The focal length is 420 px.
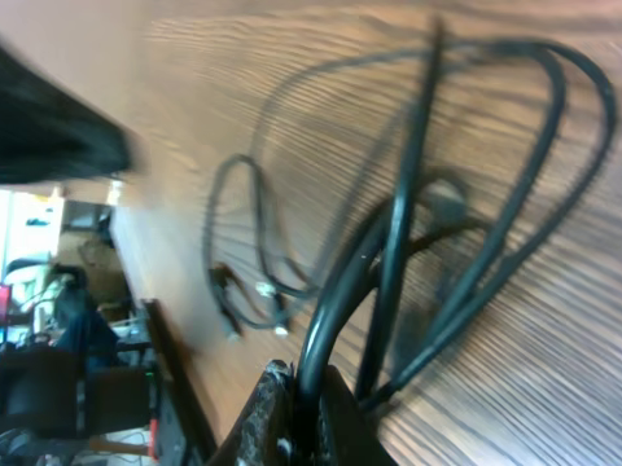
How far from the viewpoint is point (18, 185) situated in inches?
6.08

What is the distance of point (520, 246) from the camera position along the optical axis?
166 millimetres

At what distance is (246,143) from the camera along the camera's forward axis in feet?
1.24

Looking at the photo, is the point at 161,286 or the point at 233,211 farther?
the point at 161,286

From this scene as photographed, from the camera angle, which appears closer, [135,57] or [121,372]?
[121,372]

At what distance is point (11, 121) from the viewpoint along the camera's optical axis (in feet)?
0.44

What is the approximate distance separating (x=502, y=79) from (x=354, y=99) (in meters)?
0.10

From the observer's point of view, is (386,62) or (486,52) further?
(386,62)

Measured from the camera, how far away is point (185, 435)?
374 millimetres

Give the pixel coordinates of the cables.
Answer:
(349, 304)

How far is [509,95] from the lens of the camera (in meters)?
0.17

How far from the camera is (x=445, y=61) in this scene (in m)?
0.20

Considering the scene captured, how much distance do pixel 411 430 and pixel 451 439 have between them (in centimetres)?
2.3

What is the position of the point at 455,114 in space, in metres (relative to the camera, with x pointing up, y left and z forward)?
(0.056, -0.068, 0.197)

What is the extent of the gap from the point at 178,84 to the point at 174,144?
87mm

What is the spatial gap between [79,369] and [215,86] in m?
0.32

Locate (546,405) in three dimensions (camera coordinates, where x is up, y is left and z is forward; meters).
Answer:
(-0.063, -0.086, 0.152)

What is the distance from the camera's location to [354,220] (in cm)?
24.9
